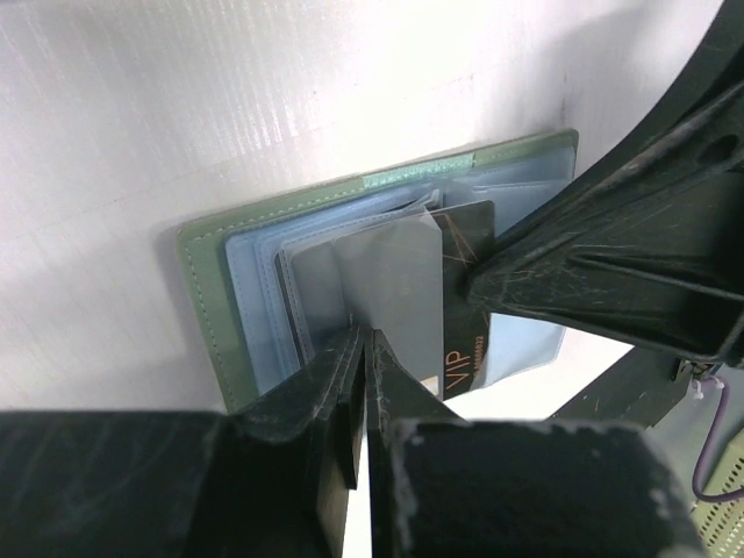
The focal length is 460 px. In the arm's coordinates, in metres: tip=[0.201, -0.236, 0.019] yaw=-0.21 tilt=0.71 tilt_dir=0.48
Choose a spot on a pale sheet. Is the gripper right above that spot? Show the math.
Pale sheet: pixel (390, 279)
Spot straight below the gripper: (347, 318)
Error right in the picture: about 0.015 m
Error up in the picture: about 0.011 m
Picture right, in the arm's axes = (cos(yaw), sin(yaw)) = (cos(-0.21), sin(-0.21)) = (0.978, -0.208)
Picture up, in the arm's axes = (-sin(yaw), cos(yaw)) = (0.208, 0.978)
Move = error right * picture right + error up * picture up = 0.015 * (0.978, -0.208) + 0.011 * (0.208, 0.978) = (0.017, 0.008) m
Target = tip + move = (0.201, -0.236) + (0.017, 0.008) = (0.218, -0.228) m
Length of the move = sqrt(0.017^2 + 0.008^2) = 0.019 m
Lined up (within 0.02 m)? 0.019 < 0.02, so yes
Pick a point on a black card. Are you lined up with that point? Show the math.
Black card: pixel (465, 337)
Spot straight below the gripper: (347, 318)
Error right in the picture: about 0.049 m
Error up in the picture: about -0.021 m
Picture right, in the arm's axes = (cos(yaw), sin(yaw)) = (cos(-0.21), sin(-0.21)) = (0.978, -0.208)
Picture up, in the arm's axes = (-sin(yaw), cos(yaw)) = (0.208, 0.978)
Move = error right * picture right + error up * picture up = 0.049 * (0.978, -0.208) + (-0.021) * (0.208, 0.978) = (0.044, -0.031) m
Target = tip + move = (0.201, -0.236) + (0.044, -0.031) = (0.245, -0.267) m
Length of the move = sqrt(0.044^2 + (-0.031)^2) = 0.054 m
Lined up (within 0.02 m)? 0.054 >= 0.02, so no
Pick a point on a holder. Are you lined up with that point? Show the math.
Holder: pixel (204, 279)
Spot straight below the gripper: (347, 318)
Error right in the picture: about -0.043 m
Error up in the picture: about 0.025 m
Picture right, in the arm's axes = (cos(yaw), sin(yaw)) = (cos(-0.21), sin(-0.21)) = (0.978, -0.208)
Picture up, in the arm's axes = (-sin(yaw), cos(yaw)) = (0.208, 0.978)
Move = error right * picture right + error up * picture up = -0.043 * (0.978, -0.208) + 0.025 * (0.208, 0.978) = (-0.037, 0.033) m
Target = tip + move = (0.201, -0.236) + (-0.037, 0.033) = (0.164, -0.203) m
Length of the move = sqrt((-0.037)^2 + 0.033^2) = 0.050 m
Lined up (within 0.02 m)? 0.050 >= 0.02, so no
